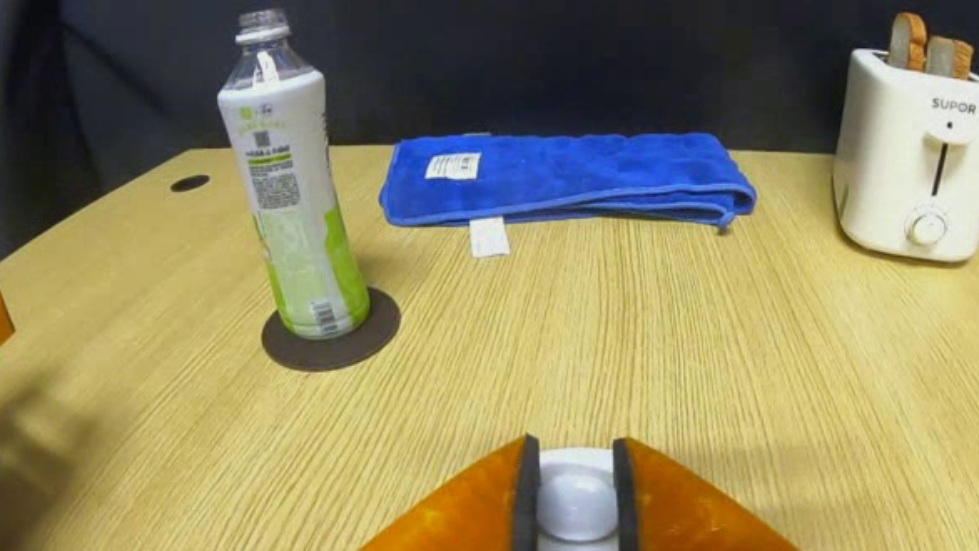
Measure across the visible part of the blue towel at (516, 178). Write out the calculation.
Physical size ≈ 36.0 cm
Opposite edges: (386, 177), (747, 181)
Apparent size = sqrt((747 - 386)^2 + (181 - 177)^2) = 361 px
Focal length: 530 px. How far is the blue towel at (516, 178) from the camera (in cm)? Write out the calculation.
Distance = focal length * physical size / apparent size = 530 * 36.0 / 361 = 52.9 cm
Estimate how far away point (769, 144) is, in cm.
63.4
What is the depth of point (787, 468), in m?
0.216
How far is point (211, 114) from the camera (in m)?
0.653
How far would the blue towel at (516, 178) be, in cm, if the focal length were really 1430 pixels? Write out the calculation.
Distance = focal length * physical size / apparent size = 1430 * 36.0 / 361 = 142.6 cm
